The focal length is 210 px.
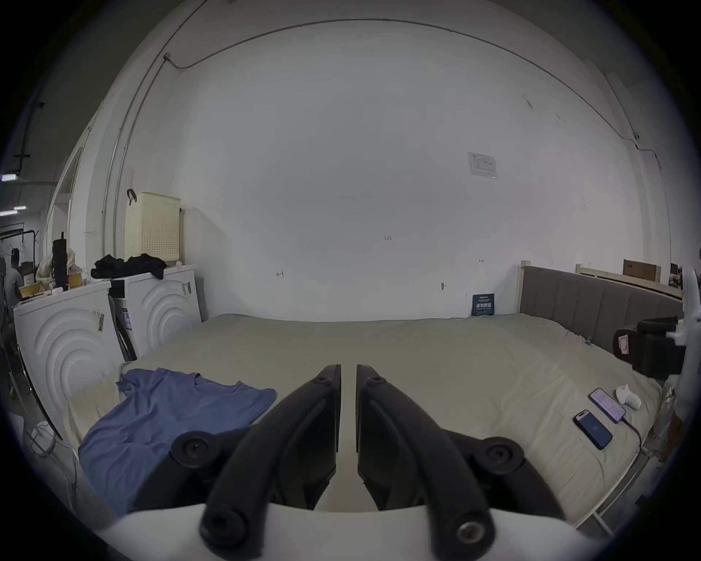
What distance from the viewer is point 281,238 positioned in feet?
3.82

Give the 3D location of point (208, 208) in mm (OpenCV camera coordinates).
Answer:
(-984, -504, 1155)

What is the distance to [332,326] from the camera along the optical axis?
1063 millimetres

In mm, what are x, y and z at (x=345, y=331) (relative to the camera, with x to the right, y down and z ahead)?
(-26, 244, 990)

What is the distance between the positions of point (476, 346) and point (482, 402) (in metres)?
0.35

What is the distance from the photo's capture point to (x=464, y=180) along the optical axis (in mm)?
1062

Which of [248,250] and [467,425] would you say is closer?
[467,425]

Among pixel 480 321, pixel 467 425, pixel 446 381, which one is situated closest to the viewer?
pixel 467 425

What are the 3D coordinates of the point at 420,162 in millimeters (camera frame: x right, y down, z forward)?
(414, -711, 1063)

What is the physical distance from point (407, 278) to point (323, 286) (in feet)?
1.59

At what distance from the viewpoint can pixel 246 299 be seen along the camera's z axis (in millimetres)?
1226

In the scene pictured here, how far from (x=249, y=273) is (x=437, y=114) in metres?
1.62

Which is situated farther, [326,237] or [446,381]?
[326,237]

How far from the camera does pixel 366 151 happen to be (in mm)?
1069

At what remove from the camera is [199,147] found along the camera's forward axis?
3.538 ft

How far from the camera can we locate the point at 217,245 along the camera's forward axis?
1192 millimetres

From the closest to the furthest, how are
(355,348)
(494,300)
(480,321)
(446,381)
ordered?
1. (446,381)
2. (355,348)
3. (480,321)
4. (494,300)

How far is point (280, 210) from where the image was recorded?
114.2 centimetres

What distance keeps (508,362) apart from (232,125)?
2.06 metres

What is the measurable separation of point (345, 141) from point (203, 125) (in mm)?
1187

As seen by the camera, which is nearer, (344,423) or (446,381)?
(344,423)

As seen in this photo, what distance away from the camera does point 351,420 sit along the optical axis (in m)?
0.41

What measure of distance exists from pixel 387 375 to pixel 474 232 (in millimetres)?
1010
